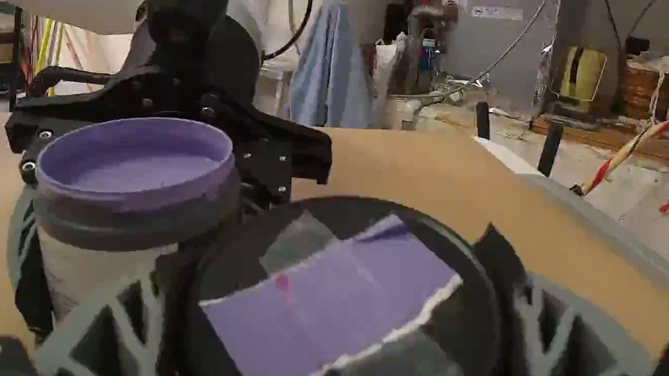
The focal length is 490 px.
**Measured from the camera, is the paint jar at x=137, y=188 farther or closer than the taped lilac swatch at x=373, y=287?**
farther

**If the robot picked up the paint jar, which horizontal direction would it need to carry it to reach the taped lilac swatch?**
right

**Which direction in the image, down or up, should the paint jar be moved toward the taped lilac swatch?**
down

